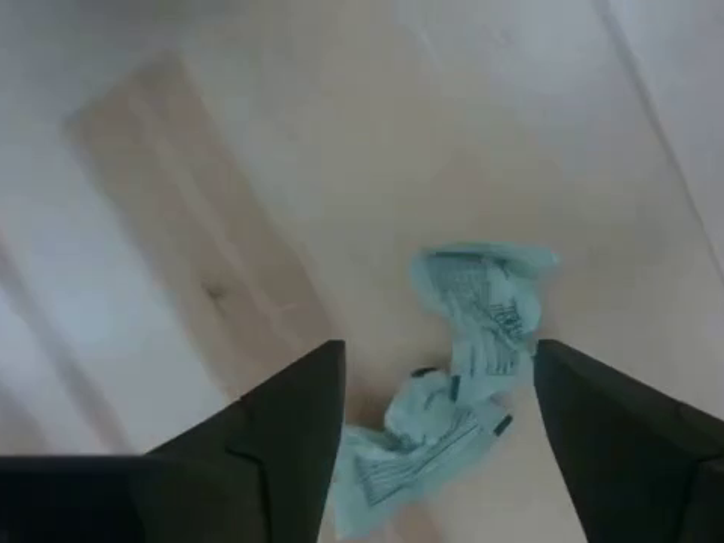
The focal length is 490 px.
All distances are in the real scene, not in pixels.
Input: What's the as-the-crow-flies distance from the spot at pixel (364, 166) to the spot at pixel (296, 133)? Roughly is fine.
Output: 18 millimeters.
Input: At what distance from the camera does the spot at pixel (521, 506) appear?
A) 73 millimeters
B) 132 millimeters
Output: B
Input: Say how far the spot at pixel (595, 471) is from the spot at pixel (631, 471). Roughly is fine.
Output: 11 millimeters.
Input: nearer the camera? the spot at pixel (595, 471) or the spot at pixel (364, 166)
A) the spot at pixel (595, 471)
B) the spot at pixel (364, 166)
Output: A
